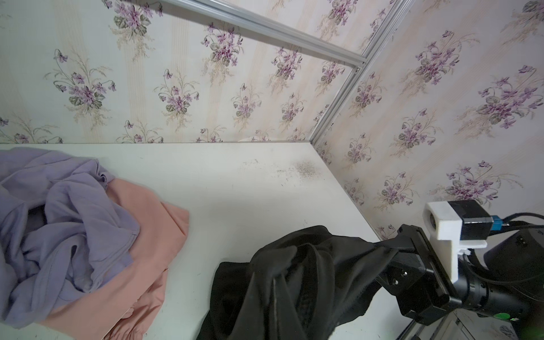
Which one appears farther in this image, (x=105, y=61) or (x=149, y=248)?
(x=105, y=61)

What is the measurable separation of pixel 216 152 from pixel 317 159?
46.8 cm

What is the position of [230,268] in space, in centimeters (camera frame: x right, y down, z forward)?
(-8.7, 21.6, 44.0)

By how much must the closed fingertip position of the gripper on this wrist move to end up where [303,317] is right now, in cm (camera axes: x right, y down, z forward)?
(2.1, 3.0, 1.5)

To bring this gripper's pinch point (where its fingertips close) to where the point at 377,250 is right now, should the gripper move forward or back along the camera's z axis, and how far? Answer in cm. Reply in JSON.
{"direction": "forward", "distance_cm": 10.9}

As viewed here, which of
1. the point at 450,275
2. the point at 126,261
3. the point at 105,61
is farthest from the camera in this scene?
the point at 105,61

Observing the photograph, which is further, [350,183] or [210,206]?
[350,183]

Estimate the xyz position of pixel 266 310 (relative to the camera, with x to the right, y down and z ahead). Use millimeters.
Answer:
(-1, 48, 69)

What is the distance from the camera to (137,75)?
0.50 m

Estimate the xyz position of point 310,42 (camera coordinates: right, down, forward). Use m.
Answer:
(0.135, -0.378, 0.619)

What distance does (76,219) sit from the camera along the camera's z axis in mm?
335

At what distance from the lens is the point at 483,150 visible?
1.789 ft

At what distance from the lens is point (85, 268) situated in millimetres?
305

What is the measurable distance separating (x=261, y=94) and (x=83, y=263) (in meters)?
0.63

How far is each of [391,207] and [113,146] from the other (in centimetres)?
97.1

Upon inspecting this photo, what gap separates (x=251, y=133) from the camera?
81.1 cm

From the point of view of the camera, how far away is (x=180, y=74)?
0.55 m

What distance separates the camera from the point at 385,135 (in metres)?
0.75

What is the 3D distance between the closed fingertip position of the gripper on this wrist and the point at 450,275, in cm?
25.4

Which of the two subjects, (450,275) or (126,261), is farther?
(126,261)

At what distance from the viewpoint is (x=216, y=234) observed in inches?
19.43

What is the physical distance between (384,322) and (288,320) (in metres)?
0.64

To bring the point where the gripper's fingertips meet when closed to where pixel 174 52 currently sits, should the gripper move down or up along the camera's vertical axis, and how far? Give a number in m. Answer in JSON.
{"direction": "up", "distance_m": 0.338}

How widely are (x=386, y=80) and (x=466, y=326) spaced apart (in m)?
0.80

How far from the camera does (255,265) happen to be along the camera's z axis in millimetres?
100

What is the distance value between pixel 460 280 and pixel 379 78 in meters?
0.72

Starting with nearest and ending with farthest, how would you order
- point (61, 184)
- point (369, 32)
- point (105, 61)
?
point (61, 184) → point (105, 61) → point (369, 32)
